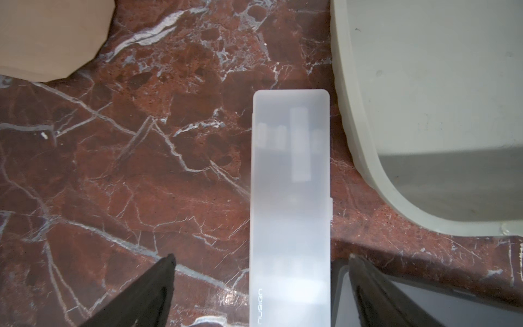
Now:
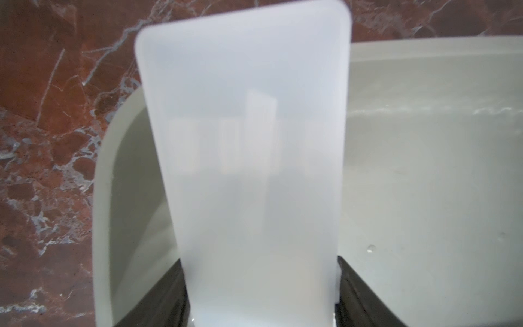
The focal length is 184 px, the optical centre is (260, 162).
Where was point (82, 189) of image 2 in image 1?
[254, 28]
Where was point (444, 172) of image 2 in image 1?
out of view
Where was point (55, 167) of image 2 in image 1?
[234, 14]
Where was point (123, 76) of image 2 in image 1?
out of view
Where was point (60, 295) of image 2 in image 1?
[236, 113]
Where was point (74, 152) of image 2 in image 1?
[248, 2]
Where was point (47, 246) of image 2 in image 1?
[227, 74]
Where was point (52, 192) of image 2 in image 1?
[232, 32]
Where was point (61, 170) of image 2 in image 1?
[239, 16]
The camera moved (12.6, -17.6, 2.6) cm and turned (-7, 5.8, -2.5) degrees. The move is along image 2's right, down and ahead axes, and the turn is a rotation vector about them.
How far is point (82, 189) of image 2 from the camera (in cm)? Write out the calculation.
In image 1: (254, 28)
Lens distortion: small, but non-square pixels can throw off triangulation
Depth ≈ 14.8 cm
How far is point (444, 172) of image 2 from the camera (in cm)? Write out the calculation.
In image 1: out of view, so can't triangulate
Depth ≈ 15.5 cm
